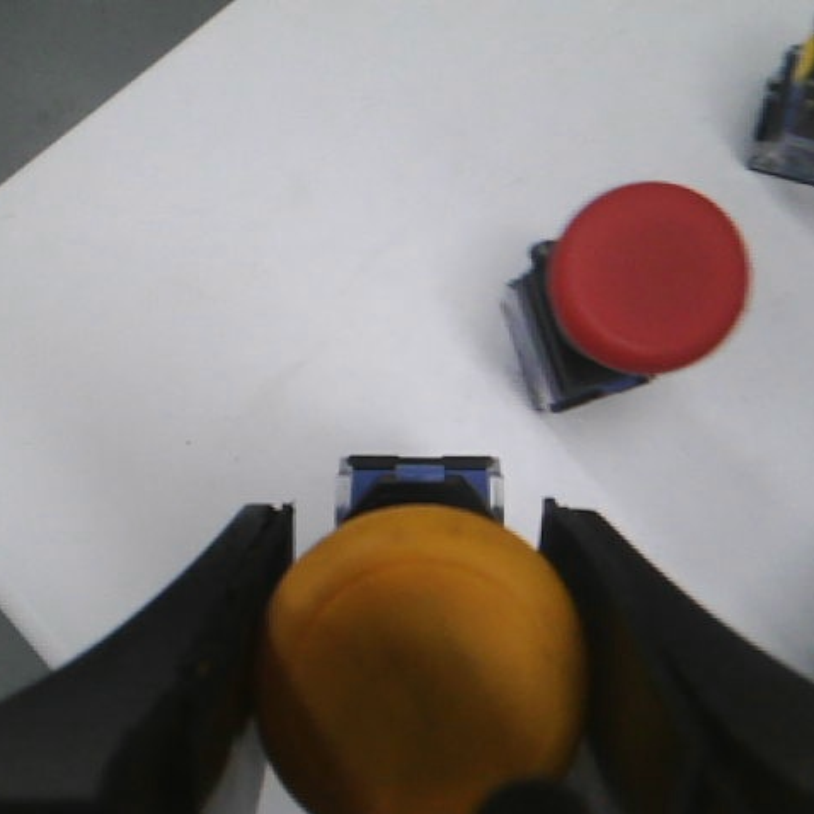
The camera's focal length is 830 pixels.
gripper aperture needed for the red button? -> 0.038 m.
